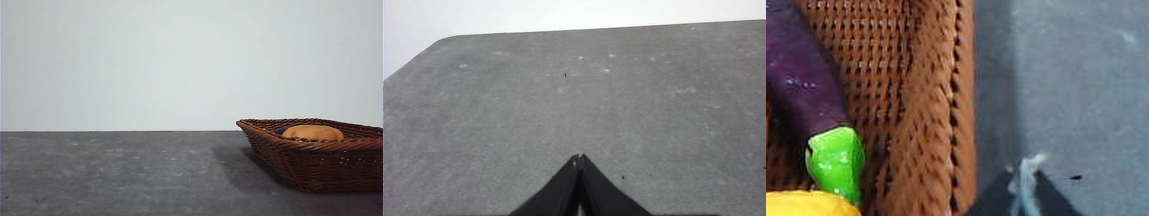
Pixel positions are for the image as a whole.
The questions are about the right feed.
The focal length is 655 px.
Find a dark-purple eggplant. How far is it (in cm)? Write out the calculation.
Location: (787, 66)
Opposite edges: (774, 99), (833, 61)
Apparent size = sqrt((833 - 774)^2 + (99 - 61)^2) = 70 px
Physical size: about 3.1 cm
Distance = focal length * physical size / apparent size = 655 * 3.1 / 70 = 29.0 cm
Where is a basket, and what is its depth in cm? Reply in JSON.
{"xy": [941, 60], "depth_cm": 25.5}
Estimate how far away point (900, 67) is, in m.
0.348
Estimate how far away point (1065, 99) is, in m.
0.341
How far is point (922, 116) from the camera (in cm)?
25.9
